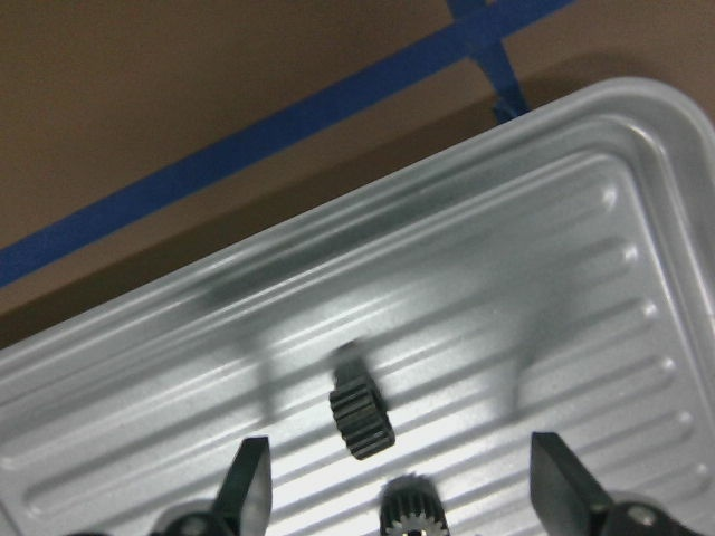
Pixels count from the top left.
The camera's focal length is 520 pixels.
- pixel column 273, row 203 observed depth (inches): 6
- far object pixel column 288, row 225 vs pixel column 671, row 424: pixel column 671, row 424
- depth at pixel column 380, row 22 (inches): 6
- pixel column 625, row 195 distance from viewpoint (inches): 6
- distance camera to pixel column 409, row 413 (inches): 6
